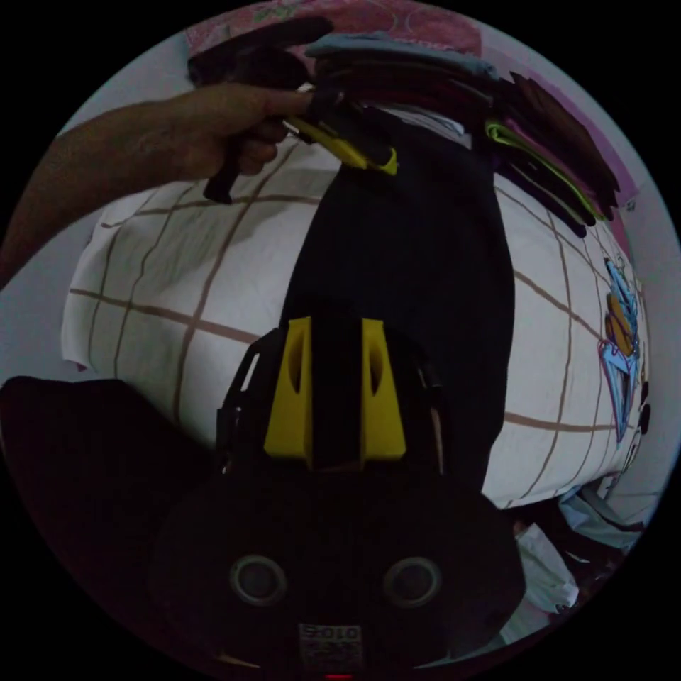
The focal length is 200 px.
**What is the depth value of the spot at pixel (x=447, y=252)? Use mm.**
Around 210 mm

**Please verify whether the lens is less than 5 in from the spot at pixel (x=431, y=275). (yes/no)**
No

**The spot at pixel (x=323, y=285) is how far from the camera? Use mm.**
Around 220 mm

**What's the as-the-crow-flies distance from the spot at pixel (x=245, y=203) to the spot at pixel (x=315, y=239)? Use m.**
Around 0.169 m

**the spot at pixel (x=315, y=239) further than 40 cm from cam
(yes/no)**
No

